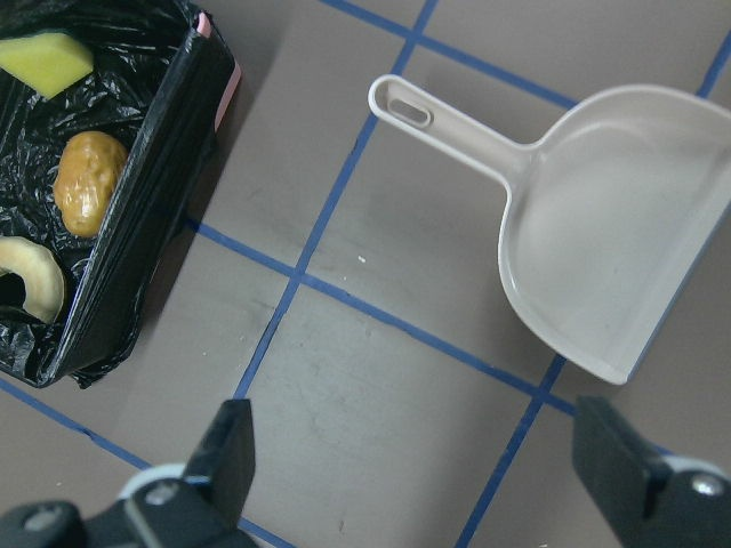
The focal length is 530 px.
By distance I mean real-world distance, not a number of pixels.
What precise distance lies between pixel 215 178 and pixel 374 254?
0.165 meters

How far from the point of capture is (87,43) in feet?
1.597

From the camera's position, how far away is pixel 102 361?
49.2 centimetres

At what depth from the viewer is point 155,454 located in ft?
1.693

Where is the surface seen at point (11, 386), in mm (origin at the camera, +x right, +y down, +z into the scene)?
(-366, 115, 536)

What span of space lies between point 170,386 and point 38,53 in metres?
0.320

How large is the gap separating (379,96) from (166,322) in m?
0.291

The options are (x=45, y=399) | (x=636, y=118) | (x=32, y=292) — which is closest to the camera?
(x=636, y=118)

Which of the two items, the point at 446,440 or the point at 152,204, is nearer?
the point at 152,204

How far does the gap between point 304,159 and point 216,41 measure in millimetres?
120

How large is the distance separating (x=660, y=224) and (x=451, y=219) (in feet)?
0.567

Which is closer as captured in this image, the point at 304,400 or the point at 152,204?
the point at 152,204

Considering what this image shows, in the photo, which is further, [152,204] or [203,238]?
[203,238]

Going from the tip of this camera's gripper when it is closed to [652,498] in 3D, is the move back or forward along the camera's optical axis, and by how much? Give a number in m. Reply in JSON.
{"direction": "back", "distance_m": 0.056}

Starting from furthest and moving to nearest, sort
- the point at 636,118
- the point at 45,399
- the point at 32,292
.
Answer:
the point at 45,399, the point at 32,292, the point at 636,118

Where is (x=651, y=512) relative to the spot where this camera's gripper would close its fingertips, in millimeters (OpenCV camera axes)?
(31, -2, -78)

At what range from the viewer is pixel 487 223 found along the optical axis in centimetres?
46.6

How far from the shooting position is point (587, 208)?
452 mm

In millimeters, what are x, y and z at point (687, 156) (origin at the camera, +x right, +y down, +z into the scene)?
(259, -96, 440)

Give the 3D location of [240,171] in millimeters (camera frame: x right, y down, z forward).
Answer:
(-124, -93, 495)

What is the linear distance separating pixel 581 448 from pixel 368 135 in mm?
382

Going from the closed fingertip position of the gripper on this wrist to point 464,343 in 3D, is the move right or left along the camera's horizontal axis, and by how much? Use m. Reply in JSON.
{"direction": "right", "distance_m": 0.068}

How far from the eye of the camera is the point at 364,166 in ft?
1.571

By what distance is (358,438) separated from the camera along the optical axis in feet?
1.600

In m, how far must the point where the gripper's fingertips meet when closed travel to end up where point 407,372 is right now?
0.325

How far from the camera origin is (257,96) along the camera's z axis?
491 mm

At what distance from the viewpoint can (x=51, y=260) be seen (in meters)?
0.486
